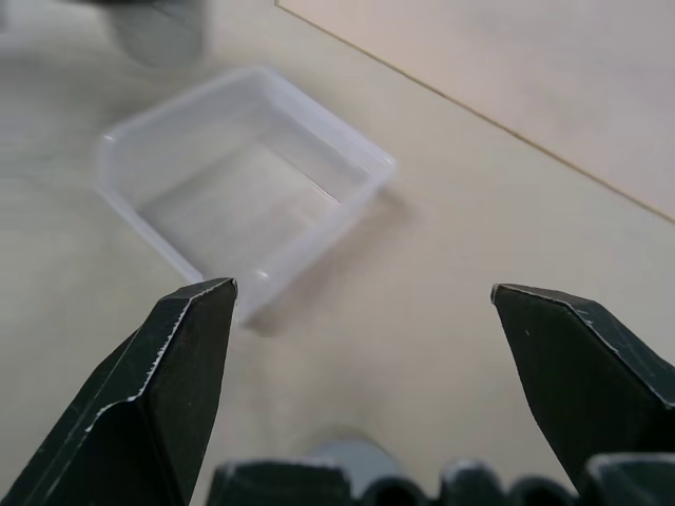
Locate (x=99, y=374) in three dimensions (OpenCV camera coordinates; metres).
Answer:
(-0.034, 0.018, 0.061)

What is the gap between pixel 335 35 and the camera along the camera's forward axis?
13.47 inches

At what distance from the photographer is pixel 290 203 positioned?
23.7 centimetres

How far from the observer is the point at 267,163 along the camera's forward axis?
0.250 m

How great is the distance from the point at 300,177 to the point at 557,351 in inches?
7.58

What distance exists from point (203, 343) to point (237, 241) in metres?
0.141

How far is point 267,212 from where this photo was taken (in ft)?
0.759

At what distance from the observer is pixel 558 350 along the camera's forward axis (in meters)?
0.077

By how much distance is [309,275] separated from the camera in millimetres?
212

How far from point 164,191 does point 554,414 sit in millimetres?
206

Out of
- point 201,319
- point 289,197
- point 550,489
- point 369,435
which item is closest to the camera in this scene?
point 550,489

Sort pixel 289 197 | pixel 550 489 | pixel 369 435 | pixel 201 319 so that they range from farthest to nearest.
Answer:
pixel 289 197
pixel 369 435
pixel 201 319
pixel 550 489

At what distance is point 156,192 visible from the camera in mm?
222

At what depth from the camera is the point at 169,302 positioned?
7.6 centimetres

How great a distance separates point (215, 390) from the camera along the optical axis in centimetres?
8.6

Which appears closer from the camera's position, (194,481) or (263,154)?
(194,481)

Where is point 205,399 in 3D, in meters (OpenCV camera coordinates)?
(-0.024, 0.028, 0.078)

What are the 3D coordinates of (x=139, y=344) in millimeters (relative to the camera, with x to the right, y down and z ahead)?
(-30, 15, 65)

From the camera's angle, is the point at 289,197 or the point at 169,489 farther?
the point at 289,197

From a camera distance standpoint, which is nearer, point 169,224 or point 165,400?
point 165,400

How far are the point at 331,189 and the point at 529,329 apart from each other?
17.4cm

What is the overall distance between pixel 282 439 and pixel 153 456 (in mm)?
115
